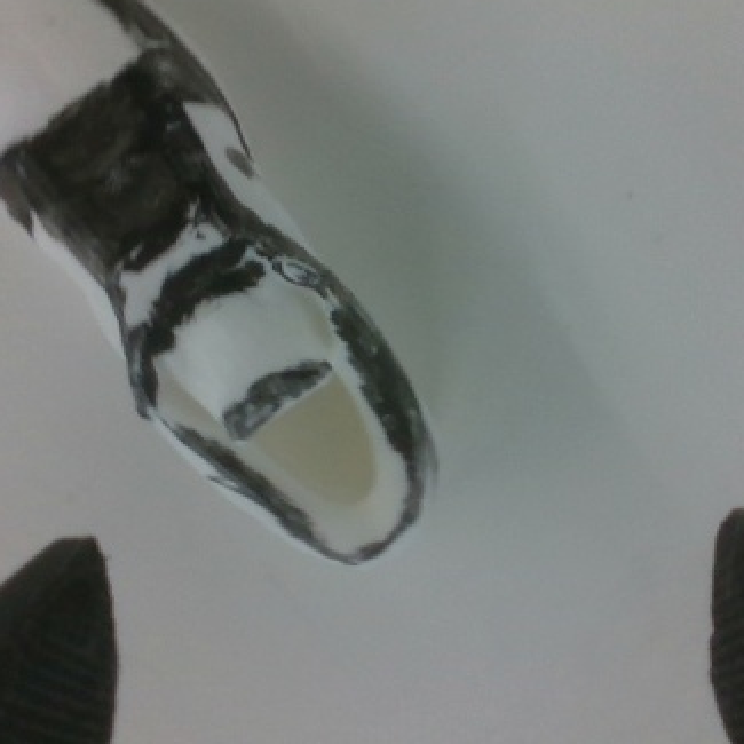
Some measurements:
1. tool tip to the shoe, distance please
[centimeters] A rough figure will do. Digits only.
11
